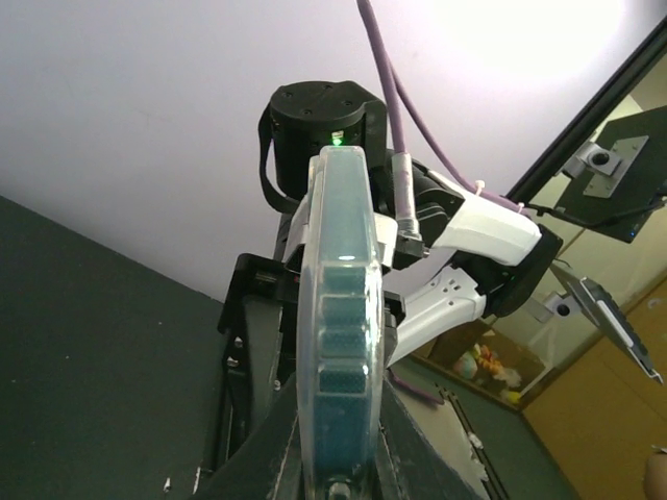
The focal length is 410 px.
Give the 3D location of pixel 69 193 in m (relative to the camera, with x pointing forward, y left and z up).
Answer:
(0.651, 0.427, 0.096)

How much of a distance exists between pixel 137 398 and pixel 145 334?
0.10m

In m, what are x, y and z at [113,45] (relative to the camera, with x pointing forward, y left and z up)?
(0.568, 0.311, 0.292)

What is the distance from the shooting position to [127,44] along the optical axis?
571mm

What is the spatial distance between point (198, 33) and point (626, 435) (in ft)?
11.56

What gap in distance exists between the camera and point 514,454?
2.99 meters

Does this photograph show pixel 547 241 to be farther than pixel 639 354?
No

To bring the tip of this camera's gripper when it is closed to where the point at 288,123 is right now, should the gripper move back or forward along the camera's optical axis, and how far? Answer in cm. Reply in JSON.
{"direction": "forward", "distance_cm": 13.5}

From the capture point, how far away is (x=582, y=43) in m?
0.65

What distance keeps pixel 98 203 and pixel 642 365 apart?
886 millimetres

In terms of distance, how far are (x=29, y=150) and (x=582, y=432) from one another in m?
3.77

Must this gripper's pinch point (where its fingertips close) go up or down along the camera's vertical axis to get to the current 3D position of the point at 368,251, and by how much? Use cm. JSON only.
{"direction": "up", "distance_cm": 3.3}

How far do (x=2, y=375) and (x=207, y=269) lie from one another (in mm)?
386

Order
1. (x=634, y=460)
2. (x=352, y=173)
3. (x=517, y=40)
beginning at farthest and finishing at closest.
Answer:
(x=634, y=460) > (x=517, y=40) > (x=352, y=173)

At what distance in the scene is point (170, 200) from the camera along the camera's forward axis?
680mm

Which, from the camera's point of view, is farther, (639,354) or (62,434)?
(639,354)

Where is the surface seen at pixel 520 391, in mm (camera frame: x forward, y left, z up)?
(3633, -1665, -1238)

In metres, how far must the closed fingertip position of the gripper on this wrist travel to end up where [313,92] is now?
0.21

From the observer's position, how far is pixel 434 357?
11.426 feet

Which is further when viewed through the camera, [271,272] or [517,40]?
[517,40]

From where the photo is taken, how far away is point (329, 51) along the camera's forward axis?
612 mm

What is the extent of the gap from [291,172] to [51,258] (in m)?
0.45

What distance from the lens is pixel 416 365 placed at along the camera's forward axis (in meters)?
3.33

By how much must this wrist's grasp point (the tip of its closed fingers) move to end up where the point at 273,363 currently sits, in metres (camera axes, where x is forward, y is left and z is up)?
(0.097, 0.029, -0.019)

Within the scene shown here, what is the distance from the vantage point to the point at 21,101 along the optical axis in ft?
1.92

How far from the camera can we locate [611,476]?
9.206 feet

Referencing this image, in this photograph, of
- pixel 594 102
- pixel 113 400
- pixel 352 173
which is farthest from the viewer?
pixel 594 102
